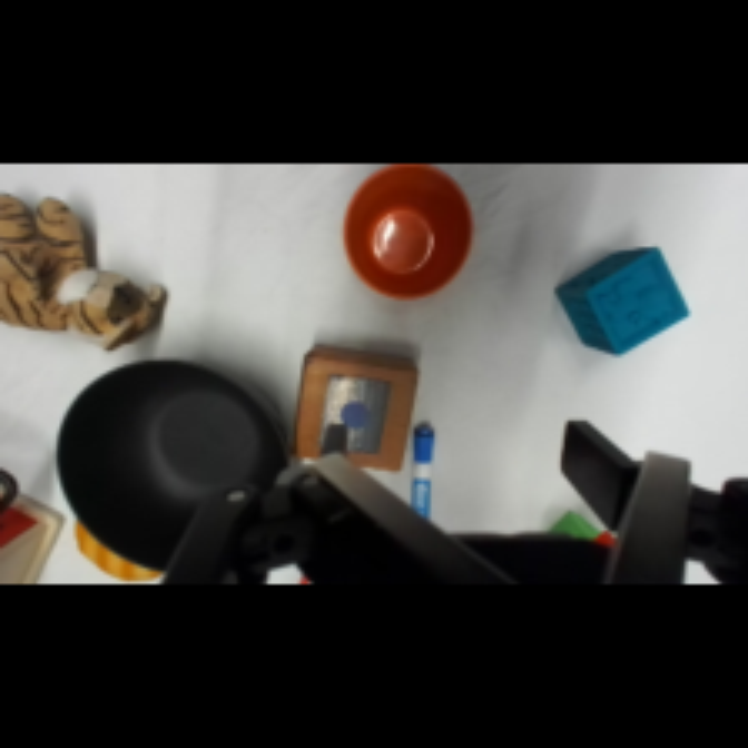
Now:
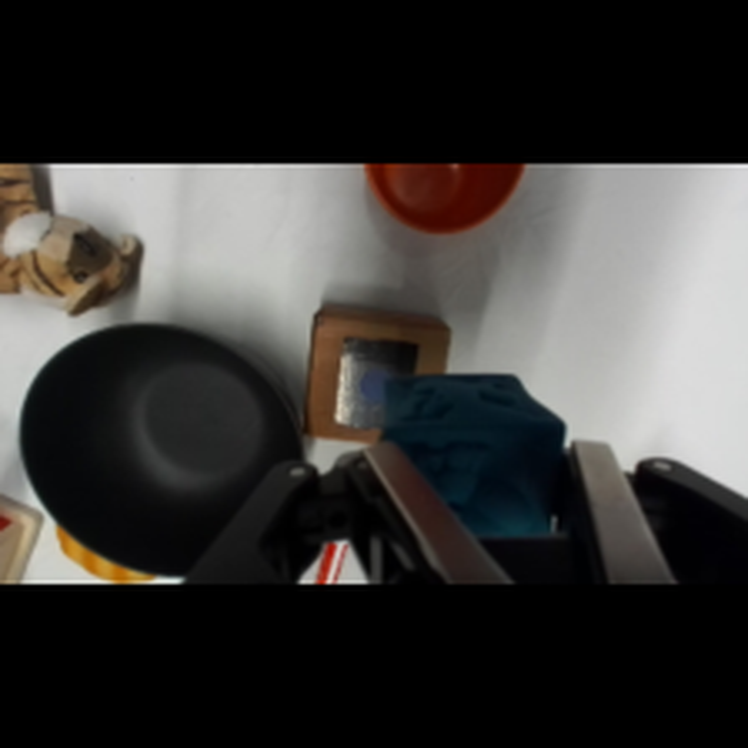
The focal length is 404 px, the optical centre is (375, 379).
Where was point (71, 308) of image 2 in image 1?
[107, 345]
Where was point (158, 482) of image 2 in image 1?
[166, 493]
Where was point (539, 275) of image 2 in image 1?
[497, 327]
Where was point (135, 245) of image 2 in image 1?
[161, 293]
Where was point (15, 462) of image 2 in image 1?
[46, 471]
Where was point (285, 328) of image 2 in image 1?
[281, 365]
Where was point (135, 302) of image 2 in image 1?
[157, 340]
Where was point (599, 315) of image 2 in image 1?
[549, 362]
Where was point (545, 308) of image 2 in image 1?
[503, 355]
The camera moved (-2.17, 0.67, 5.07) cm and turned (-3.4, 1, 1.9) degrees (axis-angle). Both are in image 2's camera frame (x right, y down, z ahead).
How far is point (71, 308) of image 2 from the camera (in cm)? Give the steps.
In image 1: (107, 345)
Lens distortion: small
Without the rotation = (107, 345) rotated by (3.4, -1, -1.9) degrees = (94, 329)
Shift in x = 94 − 71 = 23 px
Pixels from centre = 94 − 375 = -281 px
Depth = (focal length × move right − pixels from centre × move ahead) / shift = (404 × (-2.17) − (-281) × 5.07) / 23 = (-876.68 − (-1424.67)) / 23 = 547.99 / 23 = 23.8 cm
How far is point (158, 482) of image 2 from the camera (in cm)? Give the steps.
In image 1: (166, 493)
Lens distortion: small
Without the rotation = (166, 493) rotated by (3.4, -1, -1.9) degrees = (164, 475)
Shift in y = 475 − 482 = -7 px, too small to triangulate
Depth ≈ 31.6 cm
